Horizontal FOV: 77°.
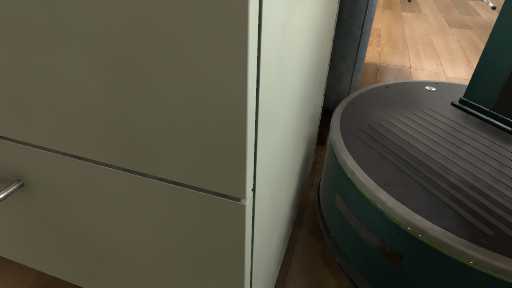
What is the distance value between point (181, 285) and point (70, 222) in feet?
0.478

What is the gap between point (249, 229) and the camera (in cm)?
28.9

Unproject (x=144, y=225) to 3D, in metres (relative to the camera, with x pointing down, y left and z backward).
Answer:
(0.081, 0.111, -0.324)

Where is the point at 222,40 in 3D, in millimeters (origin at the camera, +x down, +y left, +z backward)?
(-61, 20, -190)

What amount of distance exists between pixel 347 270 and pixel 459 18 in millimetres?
2453

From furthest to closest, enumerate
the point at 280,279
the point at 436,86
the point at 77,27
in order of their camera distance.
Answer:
the point at 436,86
the point at 280,279
the point at 77,27

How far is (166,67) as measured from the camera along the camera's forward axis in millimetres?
213

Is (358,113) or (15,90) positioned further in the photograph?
(358,113)

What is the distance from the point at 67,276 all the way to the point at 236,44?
447mm

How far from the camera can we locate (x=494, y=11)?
252.5 centimetres

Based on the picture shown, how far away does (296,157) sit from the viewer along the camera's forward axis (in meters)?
0.502

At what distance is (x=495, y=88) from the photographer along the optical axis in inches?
22.67

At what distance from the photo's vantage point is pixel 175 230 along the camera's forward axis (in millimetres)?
311

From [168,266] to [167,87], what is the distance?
0.219m

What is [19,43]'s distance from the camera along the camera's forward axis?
244 mm

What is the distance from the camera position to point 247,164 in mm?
237

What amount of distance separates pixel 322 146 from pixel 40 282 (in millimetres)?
728

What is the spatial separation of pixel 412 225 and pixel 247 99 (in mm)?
301

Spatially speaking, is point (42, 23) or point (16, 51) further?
point (16, 51)

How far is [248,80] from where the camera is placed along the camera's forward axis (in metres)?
0.199

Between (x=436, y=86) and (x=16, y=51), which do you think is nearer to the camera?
(x=16, y=51)

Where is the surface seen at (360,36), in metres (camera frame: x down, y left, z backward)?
(-0.237, -0.230, -0.714)

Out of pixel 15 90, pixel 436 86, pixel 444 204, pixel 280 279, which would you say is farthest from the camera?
pixel 436 86
